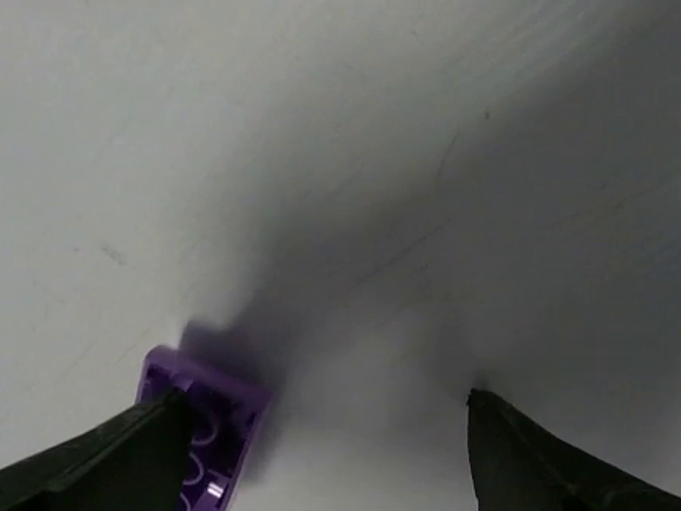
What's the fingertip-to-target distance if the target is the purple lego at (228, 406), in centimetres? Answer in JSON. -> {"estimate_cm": 2.6}
